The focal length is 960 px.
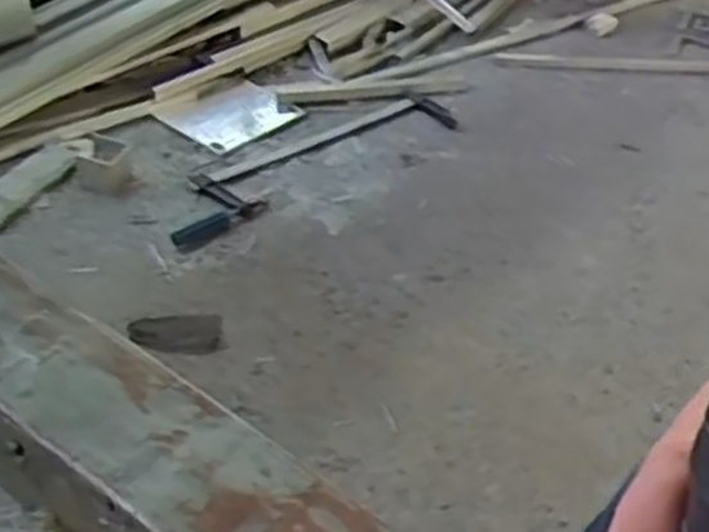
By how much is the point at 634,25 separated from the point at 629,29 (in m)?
0.030

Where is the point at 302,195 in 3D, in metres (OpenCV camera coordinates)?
(-0.079, -0.107, 1.463)

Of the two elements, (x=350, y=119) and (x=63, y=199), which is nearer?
(x=63, y=199)

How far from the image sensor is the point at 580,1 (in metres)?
2.171

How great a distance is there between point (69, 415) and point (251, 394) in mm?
644

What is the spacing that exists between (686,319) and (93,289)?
31.68 inches

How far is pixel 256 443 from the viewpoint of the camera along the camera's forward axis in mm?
493

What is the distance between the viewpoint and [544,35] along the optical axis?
201.9cm

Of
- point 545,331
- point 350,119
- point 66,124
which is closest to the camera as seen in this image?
point 545,331

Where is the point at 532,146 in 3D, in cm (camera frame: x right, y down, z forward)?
(31.4, -21.0, 167.9)

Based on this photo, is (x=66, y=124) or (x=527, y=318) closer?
(x=527, y=318)

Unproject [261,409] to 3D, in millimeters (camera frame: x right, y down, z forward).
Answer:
(-108, 167, 1114)

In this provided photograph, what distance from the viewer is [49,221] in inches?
51.33

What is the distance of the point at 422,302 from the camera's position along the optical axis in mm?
1308

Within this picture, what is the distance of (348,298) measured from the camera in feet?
4.225

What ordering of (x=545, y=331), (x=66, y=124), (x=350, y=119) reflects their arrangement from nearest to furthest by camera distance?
1. (x=545, y=331)
2. (x=66, y=124)
3. (x=350, y=119)

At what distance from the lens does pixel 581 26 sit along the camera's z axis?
210.2 centimetres

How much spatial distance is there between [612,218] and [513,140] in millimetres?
234

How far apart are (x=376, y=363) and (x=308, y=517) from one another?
2.427 ft

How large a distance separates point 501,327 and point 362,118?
0.532 metres

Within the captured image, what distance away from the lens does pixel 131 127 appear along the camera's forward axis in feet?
4.965

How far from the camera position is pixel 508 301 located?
133.4 centimetres

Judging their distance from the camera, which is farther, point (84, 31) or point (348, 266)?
point (84, 31)
